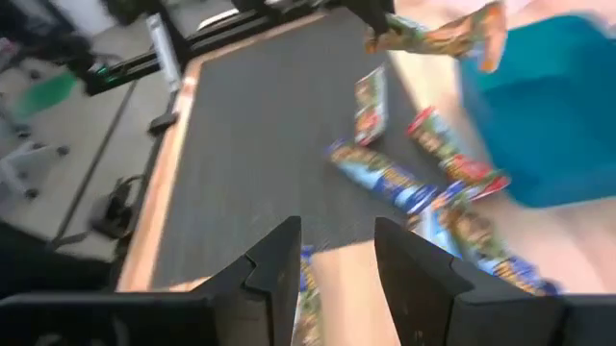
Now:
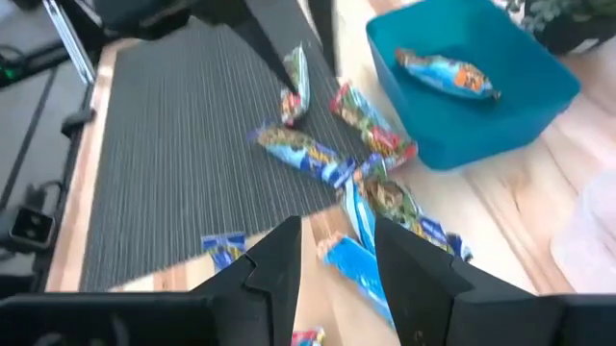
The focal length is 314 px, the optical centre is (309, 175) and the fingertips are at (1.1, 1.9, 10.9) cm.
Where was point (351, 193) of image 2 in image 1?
[430, 221]
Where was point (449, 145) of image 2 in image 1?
[545, 181]
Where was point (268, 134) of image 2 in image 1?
[342, 151]
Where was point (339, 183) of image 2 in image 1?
[415, 209]
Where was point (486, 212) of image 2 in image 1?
[586, 261]
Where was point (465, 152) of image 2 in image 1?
[563, 190]
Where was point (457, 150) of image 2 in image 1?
[554, 187]
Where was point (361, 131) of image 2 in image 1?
[442, 157]
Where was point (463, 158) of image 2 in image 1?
[561, 197]
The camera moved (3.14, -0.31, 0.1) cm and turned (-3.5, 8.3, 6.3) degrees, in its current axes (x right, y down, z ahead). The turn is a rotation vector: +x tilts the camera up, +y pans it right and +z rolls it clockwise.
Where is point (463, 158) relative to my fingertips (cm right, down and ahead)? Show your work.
In image 1: (561, 197)
Lens distortion: small, but the point shifts too little to triangulate reliably
Depth ≈ 28.8 cm
Right of the camera ≈ 14.3 cm
Down from the camera ≈ -1.6 cm
From the fingertips = (right, down, depth) - fingertips = (14.3, -1.6, 28.8) - (1.1, 1.9, 10.9) = (13.2, -3.5, 17.9) cm
Between the fingers? no
